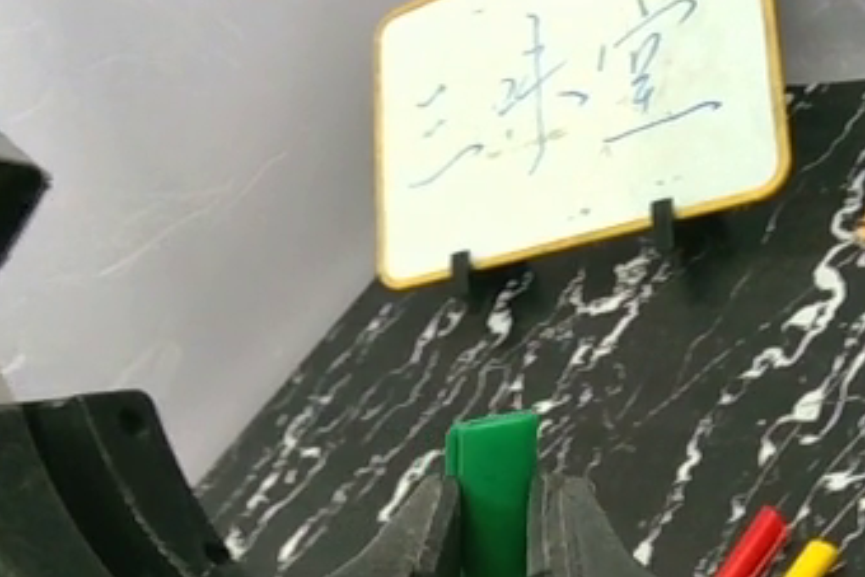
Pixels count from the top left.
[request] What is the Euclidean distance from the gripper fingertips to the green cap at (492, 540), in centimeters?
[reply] 0.7
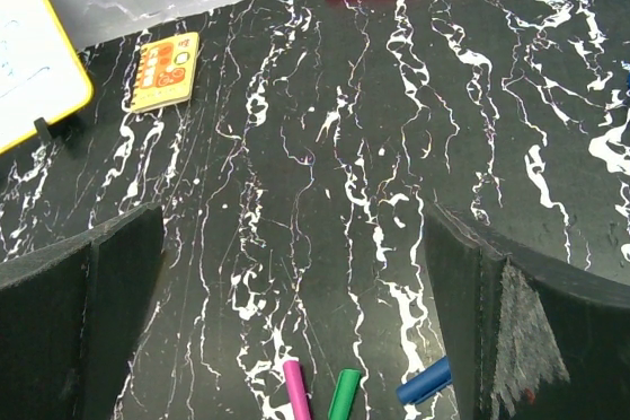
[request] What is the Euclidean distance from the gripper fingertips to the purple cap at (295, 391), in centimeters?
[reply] 21.2
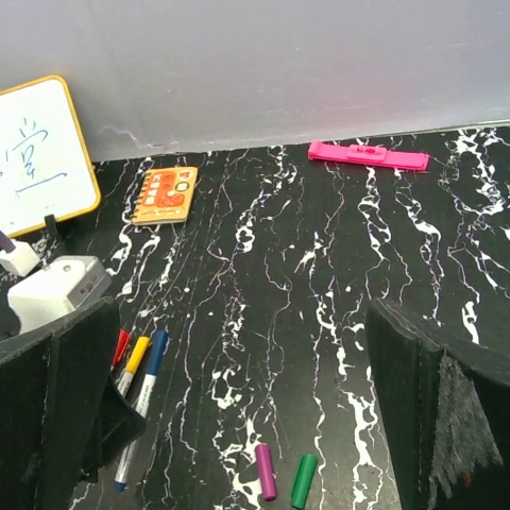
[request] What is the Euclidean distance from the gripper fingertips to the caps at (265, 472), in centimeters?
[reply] 25.8
